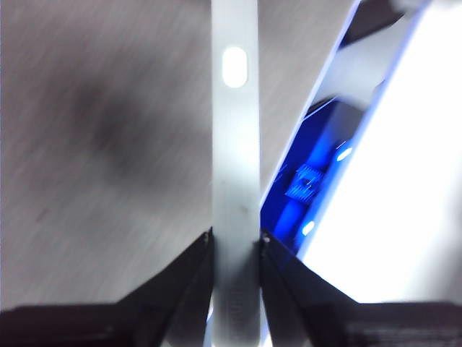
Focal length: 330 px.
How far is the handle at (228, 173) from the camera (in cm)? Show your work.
Physical size ≈ 1.7 cm
Edge pixels: (212, 173), (259, 173)
Size in the image = 259 - 212 = 47 px
Distance = focal length · physical size / size in the image = 330 · 1.7 / 47 = 11.9 cm
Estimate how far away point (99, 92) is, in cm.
26.3
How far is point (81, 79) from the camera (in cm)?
26.3
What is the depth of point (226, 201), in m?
0.117
